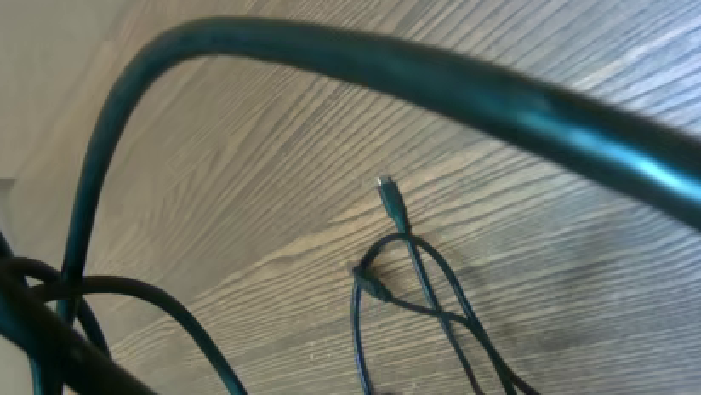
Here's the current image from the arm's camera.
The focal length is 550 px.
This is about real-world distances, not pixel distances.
Give me the direct distance from the spot at pixel (x=281, y=94) to the spot at pixel (x=380, y=305). 19.6cm
Length of the straight line joining the spot at pixel (x=633, y=382) and the spot at pixel (x=581, y=46)? 17.6cm
How far into the scene is the spot at pixel (x=444, y=295), counting from the camera? 36.7cm
Which object, the spot at pixel (x=380, y=305) or the spot at pixel (x=281, y=94), has more distance to the camera? the spot at pixel (x=281, y=94)
From the camera's viewpoint, is the spot at pixel (x=176, y=280) closer in than the spot at pixel (x=581, y=46)? (yes/no) no
